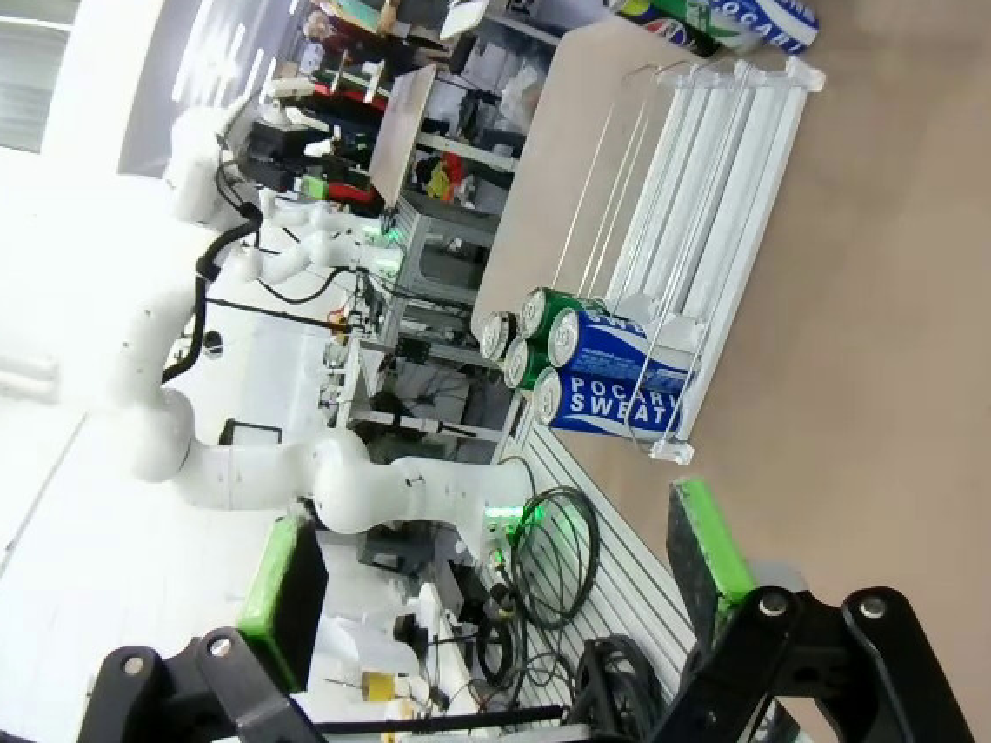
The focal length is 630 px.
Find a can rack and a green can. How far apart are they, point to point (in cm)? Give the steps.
Can rack: at (729, 115), depth ≈ 59.8 cm
Green can: at (527, 359), depth ≈ 59.7 cm
Offset in the image plane ≈ 32.1 cm
Depth offset = 59.8 - 59.7 = 0.1 cm
Distance = sqrt(offset in the image plane^2 + depth offset^2) = sqrt(32.1^2 + 0.1^2) = 32.1 cm
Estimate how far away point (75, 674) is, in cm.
182.9
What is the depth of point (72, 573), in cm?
232.4
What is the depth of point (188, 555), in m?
2.844
